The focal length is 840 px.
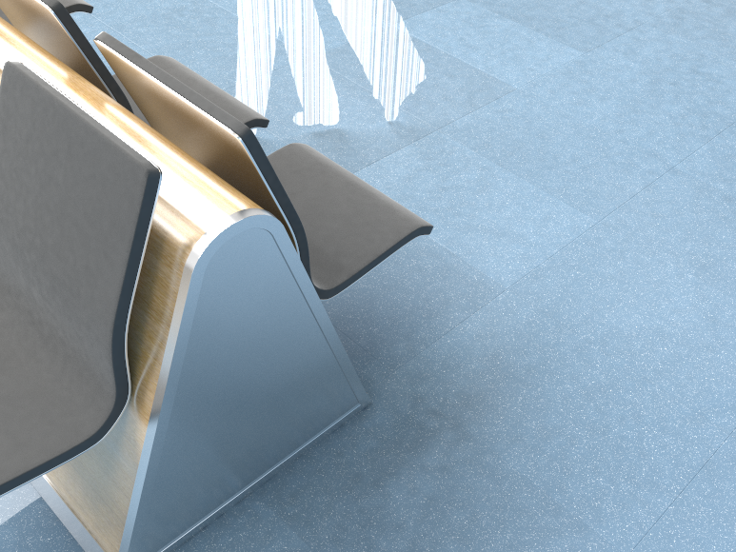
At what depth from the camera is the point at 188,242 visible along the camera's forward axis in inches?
57.6

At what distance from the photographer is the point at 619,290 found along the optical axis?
8.33 ft

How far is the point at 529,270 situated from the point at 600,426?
60cm

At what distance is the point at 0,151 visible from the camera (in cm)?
169

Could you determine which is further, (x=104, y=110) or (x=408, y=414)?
(x=408, y=414)

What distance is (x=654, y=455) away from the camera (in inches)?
82.4

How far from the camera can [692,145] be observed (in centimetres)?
317

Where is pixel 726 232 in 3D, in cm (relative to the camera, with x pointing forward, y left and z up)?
(277, -120, 14)

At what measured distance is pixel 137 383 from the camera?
5.32 feet

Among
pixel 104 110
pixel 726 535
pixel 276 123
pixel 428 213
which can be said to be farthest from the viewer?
pixel 276 123

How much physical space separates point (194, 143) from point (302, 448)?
773 mm

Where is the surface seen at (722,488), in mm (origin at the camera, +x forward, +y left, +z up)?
(2026, -859, -516)

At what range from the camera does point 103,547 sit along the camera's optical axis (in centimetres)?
181

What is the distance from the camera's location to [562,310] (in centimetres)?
247

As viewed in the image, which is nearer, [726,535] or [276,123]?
[726,535]

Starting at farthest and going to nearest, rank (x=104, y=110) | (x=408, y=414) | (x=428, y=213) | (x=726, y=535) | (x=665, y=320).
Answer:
(x=428, y=213) → (x=665, y=320) → (x=408, y=414) → (x=726, y=535) → (x=104, y=110)

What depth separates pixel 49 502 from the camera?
1.94m

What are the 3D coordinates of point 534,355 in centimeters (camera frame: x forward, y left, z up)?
(233, -46, -22)

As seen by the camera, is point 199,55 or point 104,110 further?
point 199,55

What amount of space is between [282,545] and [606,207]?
1.62 metres

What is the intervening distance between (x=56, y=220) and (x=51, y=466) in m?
0.45

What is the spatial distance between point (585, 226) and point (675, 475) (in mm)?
968

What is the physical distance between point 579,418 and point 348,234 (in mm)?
763
